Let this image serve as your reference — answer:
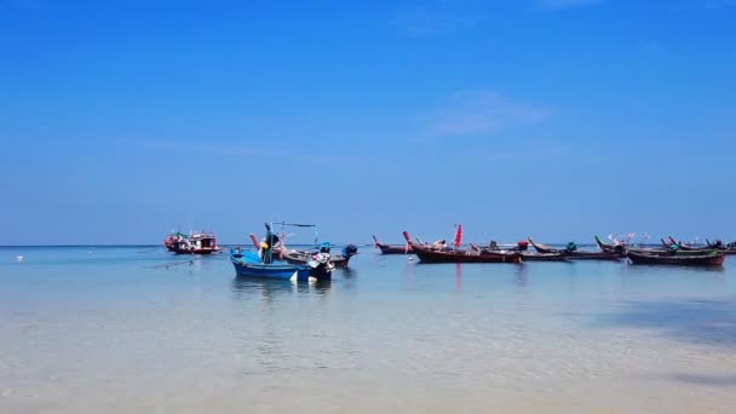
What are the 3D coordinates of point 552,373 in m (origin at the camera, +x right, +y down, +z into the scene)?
(2.87, 2.58, 10.23)

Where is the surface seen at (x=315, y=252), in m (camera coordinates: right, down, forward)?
(-2.84, 2.44, 35.47)

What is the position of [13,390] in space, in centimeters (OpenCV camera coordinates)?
(-498, 258, 926)

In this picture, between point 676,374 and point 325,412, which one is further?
point 676,374

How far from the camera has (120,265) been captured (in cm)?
5388

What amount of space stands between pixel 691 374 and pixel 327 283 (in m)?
18.9

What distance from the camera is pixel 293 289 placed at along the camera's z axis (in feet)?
81.4

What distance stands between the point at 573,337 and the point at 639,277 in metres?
22.1

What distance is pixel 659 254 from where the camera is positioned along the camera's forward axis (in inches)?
1816

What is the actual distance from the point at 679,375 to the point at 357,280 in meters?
22.7

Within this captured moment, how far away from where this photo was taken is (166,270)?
1716 inches

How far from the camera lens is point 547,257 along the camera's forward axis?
53062mm

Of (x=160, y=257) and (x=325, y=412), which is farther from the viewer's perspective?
(x=160, y=257)

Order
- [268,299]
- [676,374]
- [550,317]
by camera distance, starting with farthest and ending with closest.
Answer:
[268,299], [550,317], [676,374]

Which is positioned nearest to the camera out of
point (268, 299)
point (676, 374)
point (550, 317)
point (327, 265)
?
point (676, 374)

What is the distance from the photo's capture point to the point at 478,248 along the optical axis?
5306 cm

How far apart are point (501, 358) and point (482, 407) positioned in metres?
3.05

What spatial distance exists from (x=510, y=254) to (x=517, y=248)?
719 cm

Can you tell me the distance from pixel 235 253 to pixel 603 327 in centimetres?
2146

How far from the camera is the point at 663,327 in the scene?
50.0 ft

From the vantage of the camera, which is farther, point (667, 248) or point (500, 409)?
point (667, 248)

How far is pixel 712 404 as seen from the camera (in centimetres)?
838

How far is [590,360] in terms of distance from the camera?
36.9 ft
